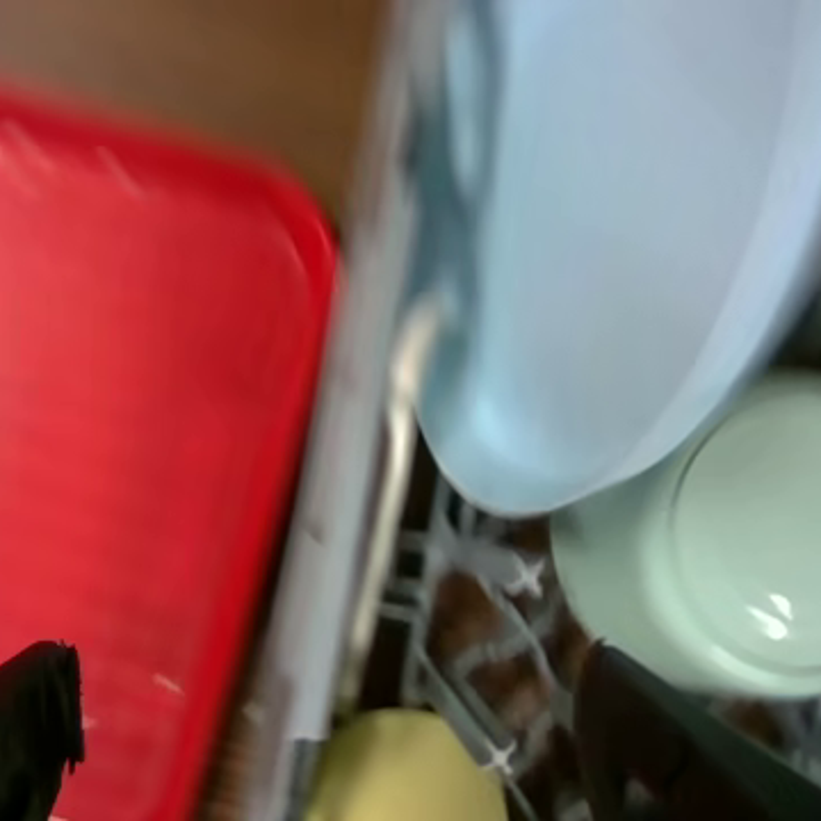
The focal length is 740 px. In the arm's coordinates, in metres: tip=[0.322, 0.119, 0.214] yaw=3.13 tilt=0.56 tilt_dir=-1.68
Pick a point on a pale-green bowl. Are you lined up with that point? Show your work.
Pale-green bowl: pixel (776, 537)
Where the gripper would land: (294, 557)
Error right in the picture ≈ 0.150 m
Error up in the picture ≈ 0.013 m
Picture right, in the arm's axes = (cos(yaw), sin(yaw)) = (cos(3.13), sin(3.13)) = (-1.000, 0.012)
Picture up, in the arm's axes = (-sin(yaw), cos(yaw)) = (-0.012, -1.000)
Move = error right × picture right + error up × picture up = 0.150 × (-1.000, 0.012) + 0.013 × (-0.012, -1.000) = (-0.150, -0.011) m
New position = tip + move = (0.322, 0.119) + (-0.150, -0.011) = (0.172, 0.108) m
Length of the move = √((-0.150)² + (-0.011)²) = 0.150 m
Lined up (within 0.02 m)? 0.150 ≥ 0.02, so no
